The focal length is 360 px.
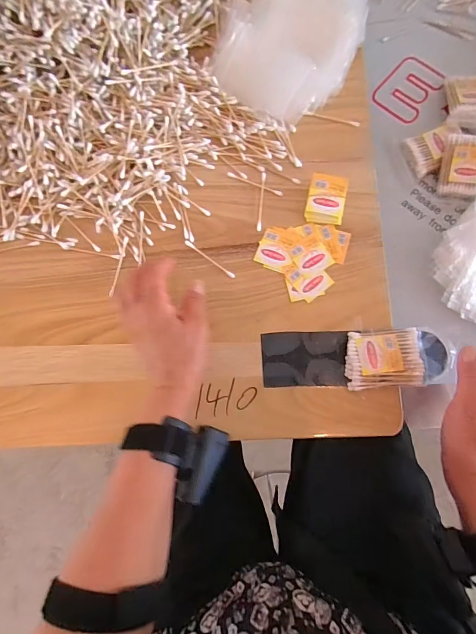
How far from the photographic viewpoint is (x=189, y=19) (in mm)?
445

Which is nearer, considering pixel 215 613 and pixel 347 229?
pixel 215 613

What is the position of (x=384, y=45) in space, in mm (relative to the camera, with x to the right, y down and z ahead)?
(211, -390, 514)

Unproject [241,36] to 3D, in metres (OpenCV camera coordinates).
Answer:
(0.004, -0.326, 0.420)

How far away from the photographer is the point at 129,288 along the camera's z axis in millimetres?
349

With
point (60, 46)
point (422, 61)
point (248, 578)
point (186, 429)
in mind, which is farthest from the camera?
point (422, 61)

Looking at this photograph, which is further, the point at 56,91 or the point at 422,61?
the point at 422,61

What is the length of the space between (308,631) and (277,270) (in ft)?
1.069

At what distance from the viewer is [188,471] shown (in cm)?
33.0

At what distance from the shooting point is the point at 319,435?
1.244ft

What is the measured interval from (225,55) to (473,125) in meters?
0.328

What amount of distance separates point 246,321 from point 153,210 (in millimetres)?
172

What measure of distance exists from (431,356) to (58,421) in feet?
1.371

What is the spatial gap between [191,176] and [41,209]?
0.591ft

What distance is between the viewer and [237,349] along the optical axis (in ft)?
1.306

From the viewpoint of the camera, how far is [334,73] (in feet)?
1.392

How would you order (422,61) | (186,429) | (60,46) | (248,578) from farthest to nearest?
(422,61), (60,46), (248,578), (186,429)

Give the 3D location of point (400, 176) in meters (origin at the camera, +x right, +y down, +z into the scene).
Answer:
(0.219, -0.189, 0.482)

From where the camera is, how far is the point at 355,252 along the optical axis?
41.3cm

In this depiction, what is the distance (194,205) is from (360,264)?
206 millimetres

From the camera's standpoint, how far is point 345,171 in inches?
16.52

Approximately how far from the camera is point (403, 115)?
49.9 centimetres

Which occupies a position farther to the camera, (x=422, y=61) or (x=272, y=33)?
(x=422, y=61)
